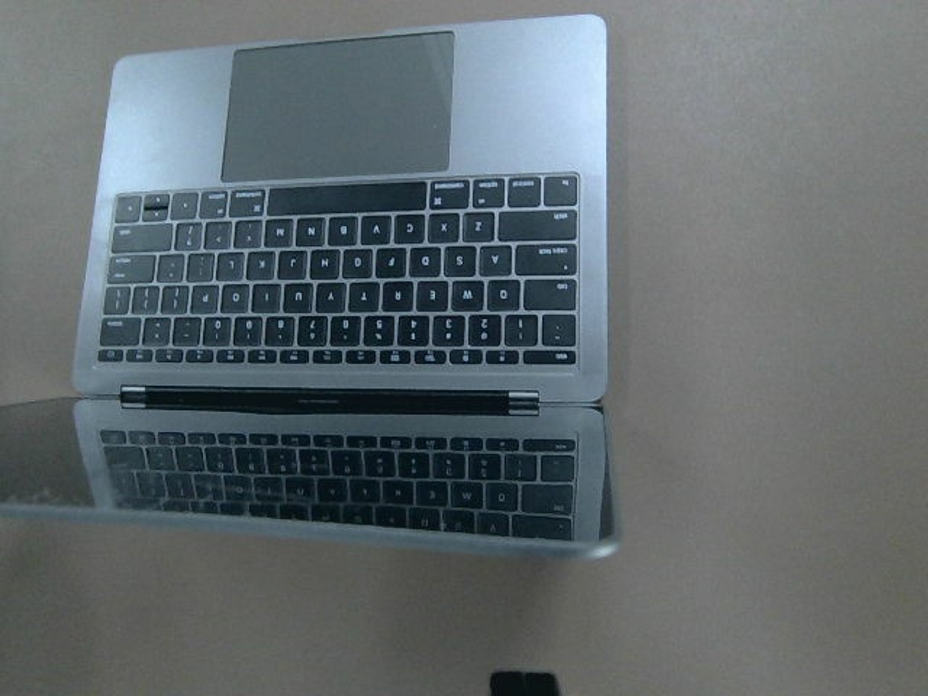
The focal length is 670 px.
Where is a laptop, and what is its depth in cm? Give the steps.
Position in the image: (353, 225)
Edge pixels: (92, 229), (605, 247)
Apparent size = sqrt((605 - 92)^2 + (247 - 229)^2) = 513 px
Actual size ≈ 30.5 cm
Distance from the camera = focal length * actual size / apparent size = 670 * 30.5 / 513 = 39.8 cm
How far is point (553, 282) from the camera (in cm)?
34.9
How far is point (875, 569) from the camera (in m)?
0.306
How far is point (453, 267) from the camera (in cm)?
36.0
